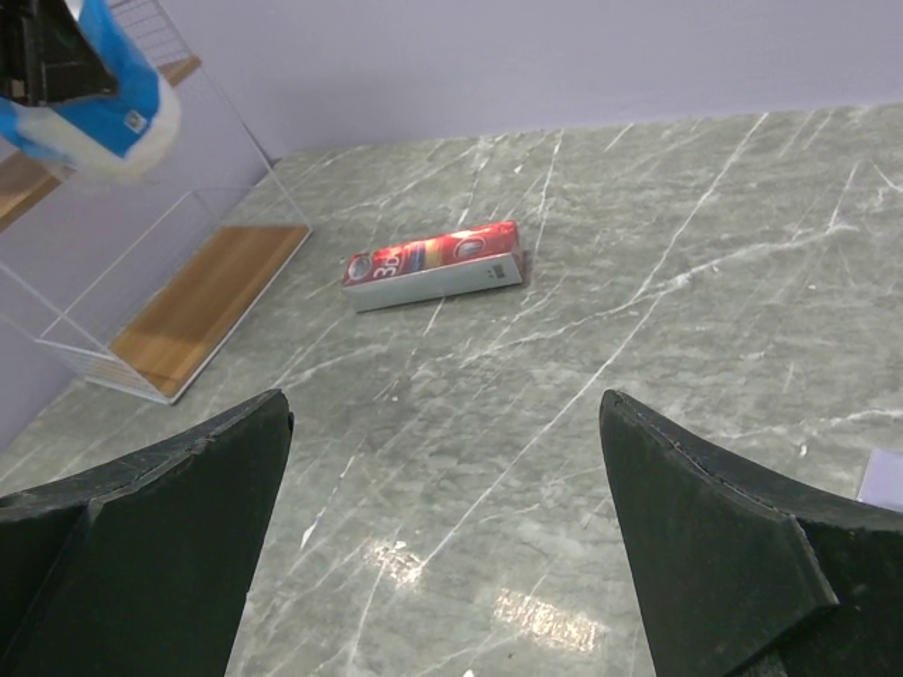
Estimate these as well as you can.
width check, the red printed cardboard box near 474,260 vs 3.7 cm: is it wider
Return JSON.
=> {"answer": true}
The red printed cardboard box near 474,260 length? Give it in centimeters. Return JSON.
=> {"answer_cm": 19.7}
